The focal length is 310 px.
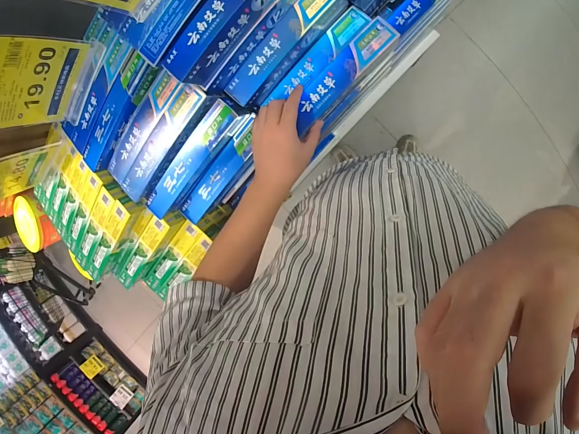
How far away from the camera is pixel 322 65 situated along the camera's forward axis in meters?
0.42

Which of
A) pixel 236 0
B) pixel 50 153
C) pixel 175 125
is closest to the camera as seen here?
pixel 236 0

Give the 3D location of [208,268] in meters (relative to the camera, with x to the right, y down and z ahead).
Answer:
(-0.113, 0.072, 0.420)

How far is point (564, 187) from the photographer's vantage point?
3.477 feet

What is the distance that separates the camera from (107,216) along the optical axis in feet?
1.56

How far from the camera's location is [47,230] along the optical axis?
0.56 metres

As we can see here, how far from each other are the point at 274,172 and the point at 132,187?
0.24 meters

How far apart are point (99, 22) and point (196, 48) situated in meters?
0.24

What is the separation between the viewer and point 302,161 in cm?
41.9

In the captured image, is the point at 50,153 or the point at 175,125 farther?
the point at 50,153

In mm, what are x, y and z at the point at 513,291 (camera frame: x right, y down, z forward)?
(85, 30, 94)

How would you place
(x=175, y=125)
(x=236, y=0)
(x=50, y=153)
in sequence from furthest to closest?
(x=50, y=153), (x=175, y=125), (x=236, y=0)

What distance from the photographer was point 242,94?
0.41 m

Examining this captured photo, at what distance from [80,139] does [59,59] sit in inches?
5.94

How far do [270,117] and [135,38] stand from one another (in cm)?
22.2

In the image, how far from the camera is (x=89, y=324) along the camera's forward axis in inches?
91.21

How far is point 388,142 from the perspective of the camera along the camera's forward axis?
4.203ft

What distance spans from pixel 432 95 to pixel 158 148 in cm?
112.6

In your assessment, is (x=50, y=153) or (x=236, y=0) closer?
(x=236, y=0)

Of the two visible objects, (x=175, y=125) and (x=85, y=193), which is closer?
(x=175, y=125)

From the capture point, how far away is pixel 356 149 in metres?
1.34

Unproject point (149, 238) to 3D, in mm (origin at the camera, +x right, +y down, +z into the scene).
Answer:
(-255, 41, 525)

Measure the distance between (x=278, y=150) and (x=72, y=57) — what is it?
35.5cm
